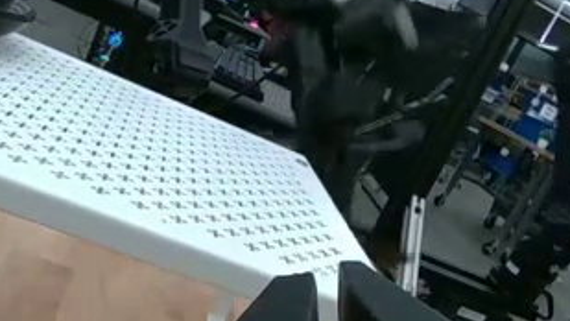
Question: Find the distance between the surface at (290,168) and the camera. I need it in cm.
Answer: About 39.9 cm

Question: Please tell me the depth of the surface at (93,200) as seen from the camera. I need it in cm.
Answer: About 21.9 cm

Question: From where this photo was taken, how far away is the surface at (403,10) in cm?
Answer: About 57.1 cm

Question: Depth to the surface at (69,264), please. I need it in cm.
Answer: About 43.4 cm

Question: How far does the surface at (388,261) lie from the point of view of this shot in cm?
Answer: About 78.9 cm

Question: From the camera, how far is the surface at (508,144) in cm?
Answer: About 383.5 cm

